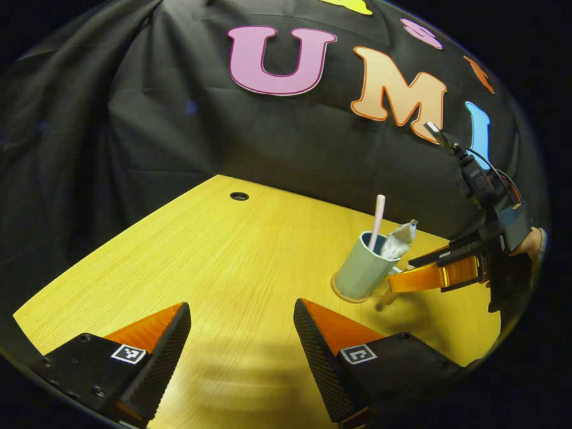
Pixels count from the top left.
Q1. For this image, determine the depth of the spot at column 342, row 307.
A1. approx. 27.6cm

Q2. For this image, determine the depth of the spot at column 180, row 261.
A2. approx. 28.1cm

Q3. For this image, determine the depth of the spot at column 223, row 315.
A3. approx. 21.9cm

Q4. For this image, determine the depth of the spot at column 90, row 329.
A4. approx. 11.7cm

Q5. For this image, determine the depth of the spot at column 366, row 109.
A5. approx. 47.8cm

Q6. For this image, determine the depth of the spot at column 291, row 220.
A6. approx. 47.9cm

